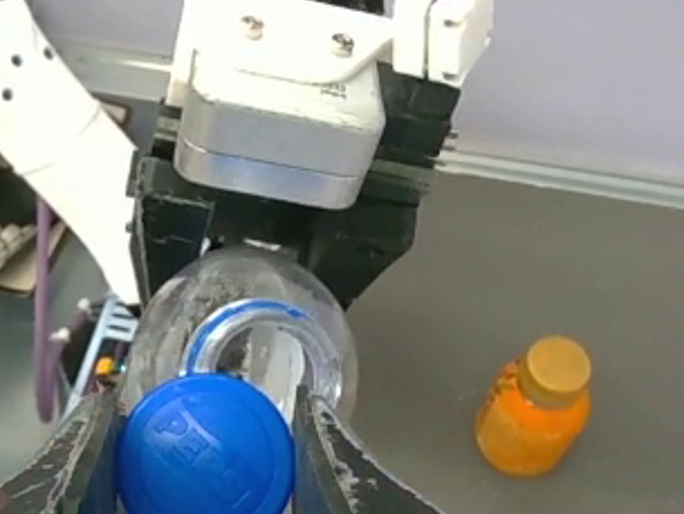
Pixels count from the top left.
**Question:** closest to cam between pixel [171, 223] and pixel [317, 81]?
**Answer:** pixel [317, 81]

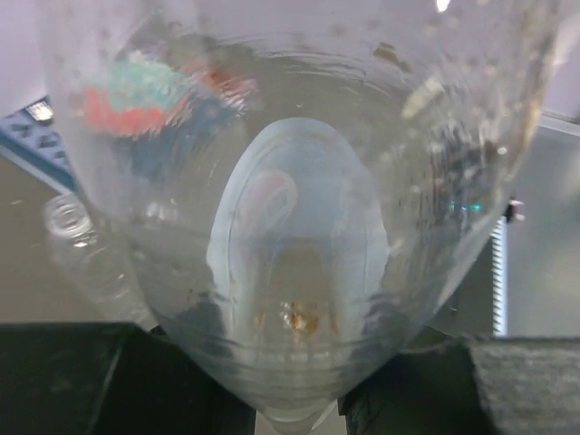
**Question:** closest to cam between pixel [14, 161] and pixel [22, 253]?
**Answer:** pixel [22, 253]

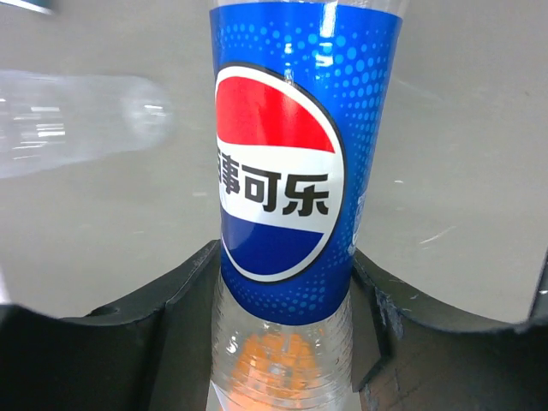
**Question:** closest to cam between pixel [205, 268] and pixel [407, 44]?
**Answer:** pixel [205, 268]

